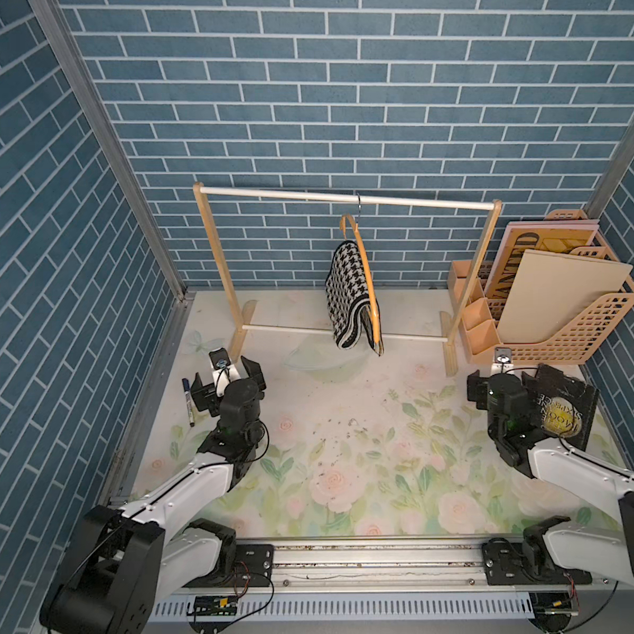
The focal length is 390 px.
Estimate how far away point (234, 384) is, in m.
0.668
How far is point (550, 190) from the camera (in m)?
1.014
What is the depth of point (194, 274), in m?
1.226
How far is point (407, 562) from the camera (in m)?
0.772
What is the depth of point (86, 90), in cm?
80.0
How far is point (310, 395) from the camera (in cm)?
98.8
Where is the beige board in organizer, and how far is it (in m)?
(552, 285), 0.928 m
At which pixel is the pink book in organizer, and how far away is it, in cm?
(519, 237), 97.3 cm
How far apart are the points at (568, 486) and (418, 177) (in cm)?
75.0
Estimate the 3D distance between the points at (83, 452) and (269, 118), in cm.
82.6
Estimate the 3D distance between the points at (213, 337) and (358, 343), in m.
0.451
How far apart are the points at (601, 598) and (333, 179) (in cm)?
103.5
